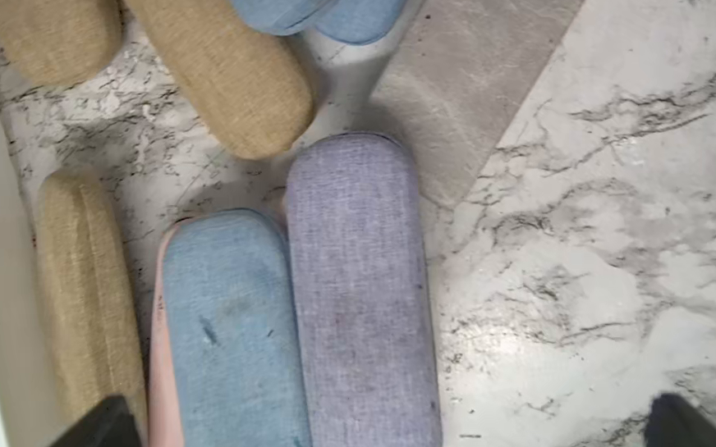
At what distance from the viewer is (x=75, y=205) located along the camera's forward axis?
0.945ft

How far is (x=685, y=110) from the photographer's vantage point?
27.9 centimetres

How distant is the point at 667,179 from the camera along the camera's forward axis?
0.288m

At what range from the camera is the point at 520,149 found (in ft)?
0.972

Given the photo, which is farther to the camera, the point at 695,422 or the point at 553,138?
the point at 553,138

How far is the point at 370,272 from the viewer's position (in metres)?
0.252

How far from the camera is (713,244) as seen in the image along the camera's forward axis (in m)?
0.291

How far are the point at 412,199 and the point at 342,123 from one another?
7.9 cm

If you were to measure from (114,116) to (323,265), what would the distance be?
16.3cm

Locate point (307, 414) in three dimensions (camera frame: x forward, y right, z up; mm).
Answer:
(286, -23, -83)

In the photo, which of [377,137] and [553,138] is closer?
[377,137]

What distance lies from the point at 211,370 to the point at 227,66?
0.136m

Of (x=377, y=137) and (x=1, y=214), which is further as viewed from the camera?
(x=1, y=214)

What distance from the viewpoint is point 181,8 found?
27.0 centimetres

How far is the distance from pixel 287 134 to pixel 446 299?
12.5cm

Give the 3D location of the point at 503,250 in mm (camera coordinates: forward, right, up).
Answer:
(309, 82, -12)

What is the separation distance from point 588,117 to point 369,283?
14.6 centimetres

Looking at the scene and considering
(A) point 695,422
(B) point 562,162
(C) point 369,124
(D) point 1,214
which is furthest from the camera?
(D) point 1,214

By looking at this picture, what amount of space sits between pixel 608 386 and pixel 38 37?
1.158 ft

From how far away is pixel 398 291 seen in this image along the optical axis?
0.252 metres

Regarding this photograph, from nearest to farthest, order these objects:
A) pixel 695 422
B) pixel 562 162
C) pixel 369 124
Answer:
pixel 695 422
pixel 369 124
pixel 562 162

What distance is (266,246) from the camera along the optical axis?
0.278m

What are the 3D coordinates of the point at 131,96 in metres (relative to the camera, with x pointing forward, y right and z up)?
(0.323, -0.131, 0.071)
